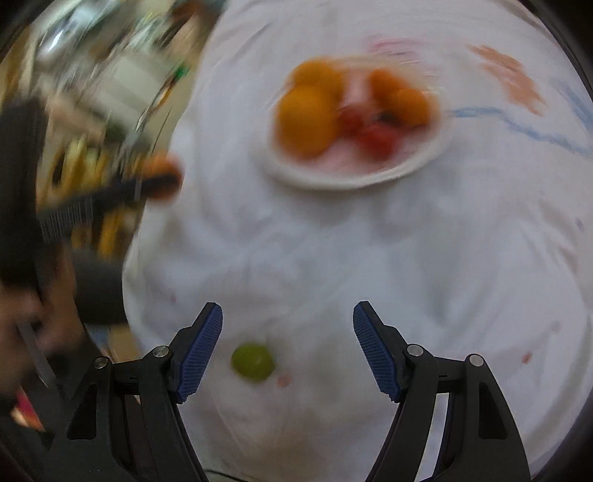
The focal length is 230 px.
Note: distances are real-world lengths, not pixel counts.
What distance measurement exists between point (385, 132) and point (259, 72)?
0.227 m

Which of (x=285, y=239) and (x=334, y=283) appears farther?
(x=285, y=239)

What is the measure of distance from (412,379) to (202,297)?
184mm

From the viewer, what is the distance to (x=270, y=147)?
0.211 metres

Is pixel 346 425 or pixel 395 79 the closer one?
pixel 346 425

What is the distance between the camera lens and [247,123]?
9.52 inches

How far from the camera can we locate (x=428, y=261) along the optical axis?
139mm

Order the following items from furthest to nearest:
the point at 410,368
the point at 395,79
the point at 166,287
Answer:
the point at 166,287
the point at 395,79
the point at 410,368

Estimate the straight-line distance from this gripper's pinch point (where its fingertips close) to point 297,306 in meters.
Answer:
0.045

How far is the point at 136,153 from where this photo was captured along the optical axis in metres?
1.420

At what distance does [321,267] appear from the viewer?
0.577 ft

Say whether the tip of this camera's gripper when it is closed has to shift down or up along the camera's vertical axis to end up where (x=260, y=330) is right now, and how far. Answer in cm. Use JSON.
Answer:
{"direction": "down", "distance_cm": 3.1}

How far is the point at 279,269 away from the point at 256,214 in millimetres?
57

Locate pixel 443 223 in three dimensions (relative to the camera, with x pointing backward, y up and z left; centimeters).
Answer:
(-13.8, 1.7, -11.3)

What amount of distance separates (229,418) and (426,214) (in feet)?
0.770

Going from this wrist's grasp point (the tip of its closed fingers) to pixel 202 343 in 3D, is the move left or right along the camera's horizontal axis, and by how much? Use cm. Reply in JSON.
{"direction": "left", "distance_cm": 3.8}

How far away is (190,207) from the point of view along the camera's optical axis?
0.768 feet

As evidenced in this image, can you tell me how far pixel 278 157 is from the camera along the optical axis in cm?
20.3

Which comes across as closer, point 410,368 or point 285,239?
point 410,368

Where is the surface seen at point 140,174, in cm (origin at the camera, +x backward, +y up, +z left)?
(-13.1, 5.1, 10.4)

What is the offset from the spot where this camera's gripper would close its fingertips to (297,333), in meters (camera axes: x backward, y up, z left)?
(-0.035, -0.029, -0.006)

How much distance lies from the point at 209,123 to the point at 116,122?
229.4 centimetres

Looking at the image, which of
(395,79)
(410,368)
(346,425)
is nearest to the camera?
(410,368)

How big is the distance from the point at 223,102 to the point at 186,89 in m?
1.939

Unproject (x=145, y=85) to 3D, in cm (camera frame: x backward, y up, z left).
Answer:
(-163.5, 173.8, 153.9)

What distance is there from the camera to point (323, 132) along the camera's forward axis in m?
0.174

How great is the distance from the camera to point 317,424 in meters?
0.131
